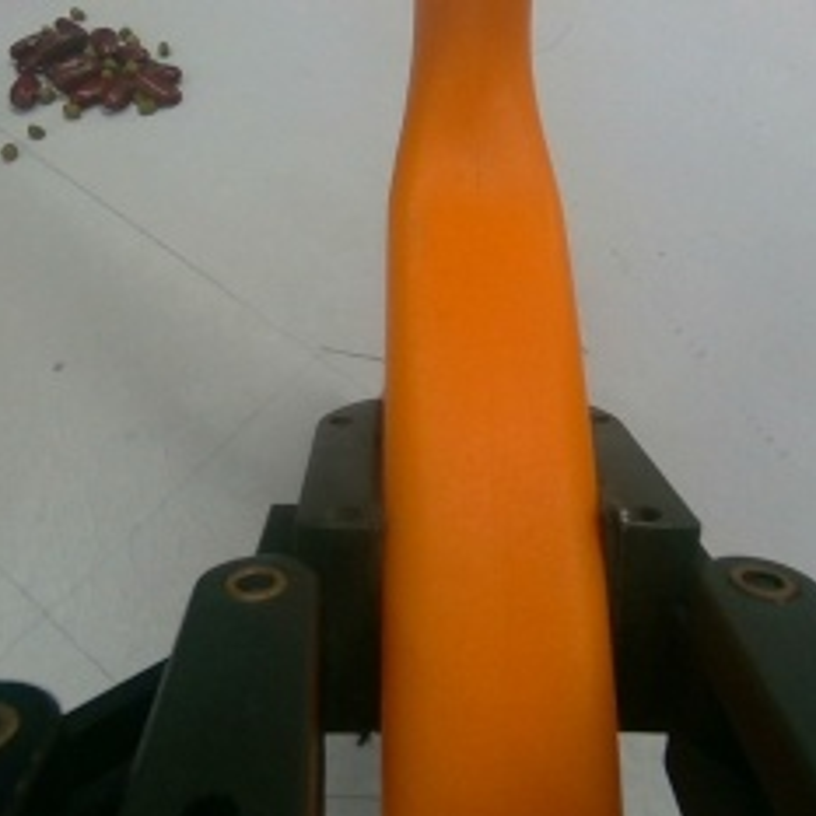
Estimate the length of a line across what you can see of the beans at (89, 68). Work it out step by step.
Actual size ~ 5.4 cm
Edges: (15, 68), (176, 68)
Apparent size = 176 - 15 = 161 px
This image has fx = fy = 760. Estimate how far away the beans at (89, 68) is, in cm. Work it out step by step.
Distance from the camera = focal length * actual size / apparent size = 760 * 5.4 / 161 = 25.5 cm
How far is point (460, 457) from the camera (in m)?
0.083
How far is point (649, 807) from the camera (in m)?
0.164
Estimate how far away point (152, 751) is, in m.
0.051
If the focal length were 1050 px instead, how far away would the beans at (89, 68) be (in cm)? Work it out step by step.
Distance from the camera = focal length * actual size / apparent size = 1050 * 5.4 / 161 = 35.2 cm
